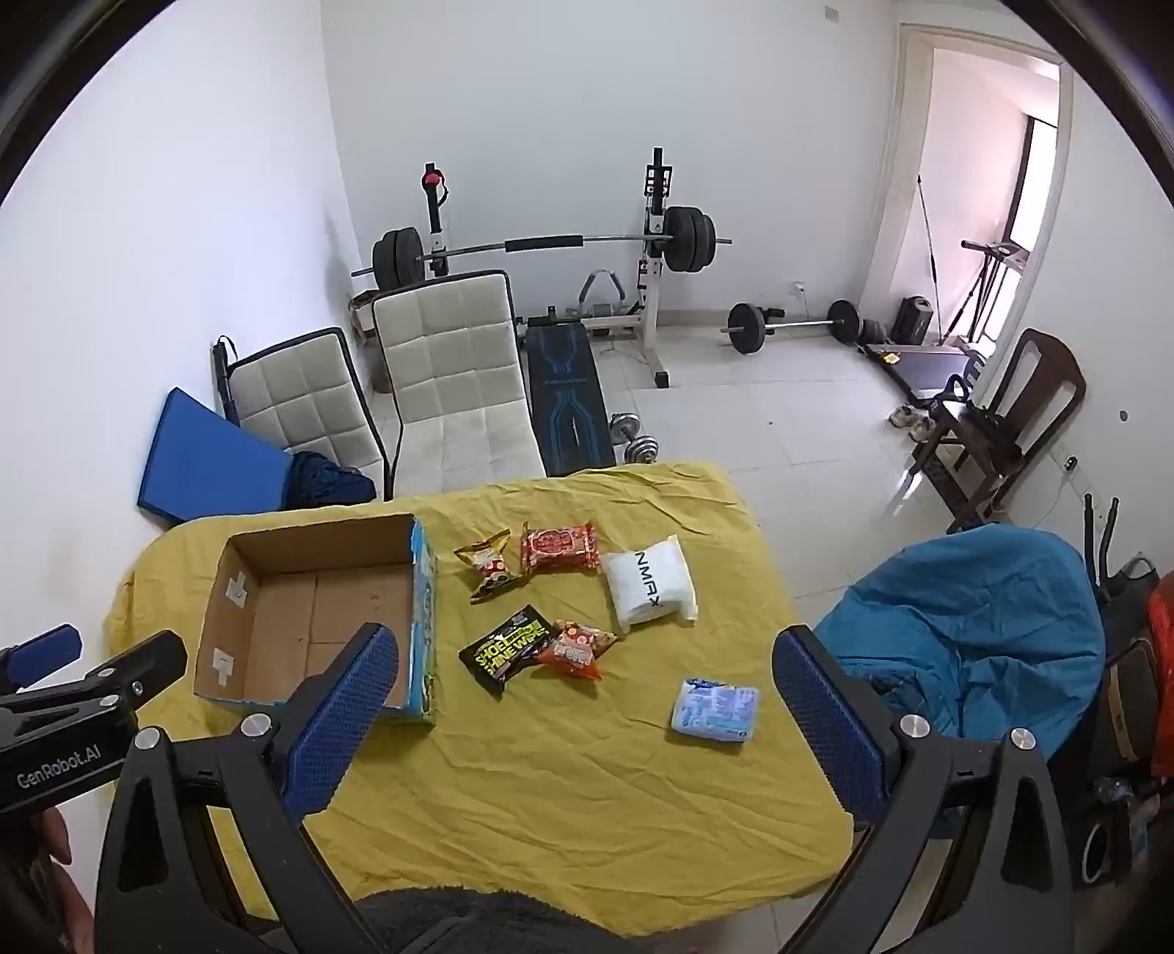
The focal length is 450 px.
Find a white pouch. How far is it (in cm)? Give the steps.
Pixel: (649, 585)
Opposite edges: (610, 597), (691, 577)
Apparent size = √((691 − 610)² + (597 − 577)²) = 83 px
Physical size ≈ 11.0 cm
Depth = focal length × physical size / apparent size = 450 × 11.0 / 83 = 59.6 cm
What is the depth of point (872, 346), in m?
2.332
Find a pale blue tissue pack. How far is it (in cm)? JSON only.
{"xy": [713, 709], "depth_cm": 46.5}
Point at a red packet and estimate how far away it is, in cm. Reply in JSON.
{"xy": [558, 548], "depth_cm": 63.3}
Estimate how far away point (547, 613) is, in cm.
59.1
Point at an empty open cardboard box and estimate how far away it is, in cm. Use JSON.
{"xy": [308, 624], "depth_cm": 56.0}
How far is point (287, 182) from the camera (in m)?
1.094
